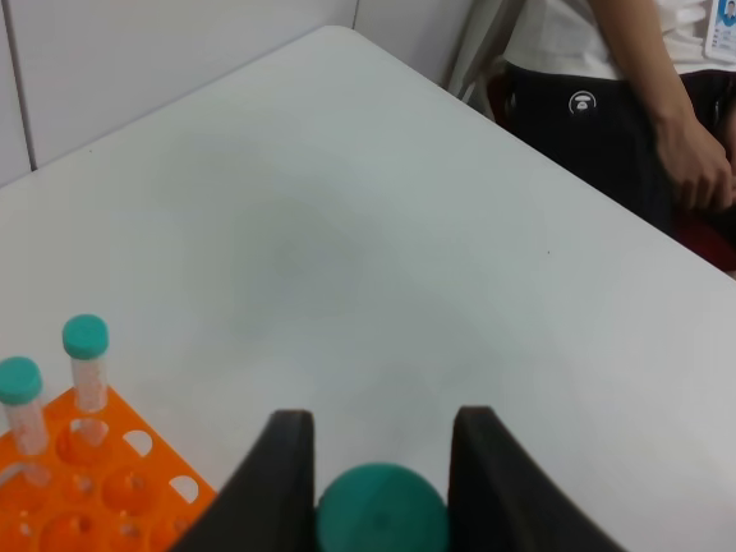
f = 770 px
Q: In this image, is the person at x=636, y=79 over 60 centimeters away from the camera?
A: yes
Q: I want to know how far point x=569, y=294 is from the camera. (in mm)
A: 606 millimeters
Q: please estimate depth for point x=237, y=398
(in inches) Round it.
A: 19 inches
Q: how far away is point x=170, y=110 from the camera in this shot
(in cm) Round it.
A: 63 centimeters
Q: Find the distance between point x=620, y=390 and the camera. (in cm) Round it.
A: 56 centimeters
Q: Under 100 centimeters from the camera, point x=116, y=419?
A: yes
